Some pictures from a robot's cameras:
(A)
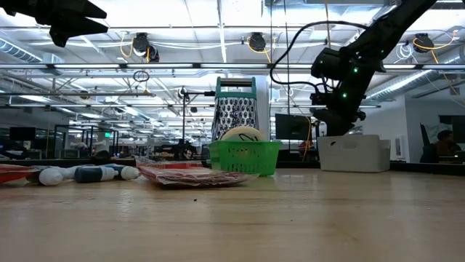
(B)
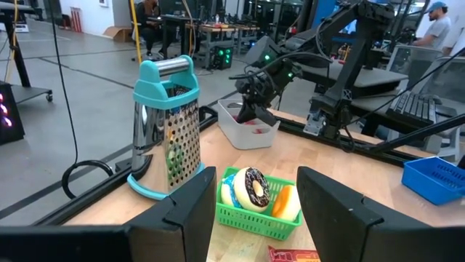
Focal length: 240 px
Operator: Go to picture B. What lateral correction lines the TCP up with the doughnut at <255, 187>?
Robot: 28 millimeters to the right.
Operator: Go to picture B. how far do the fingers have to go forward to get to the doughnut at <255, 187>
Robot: 268 millimeters.
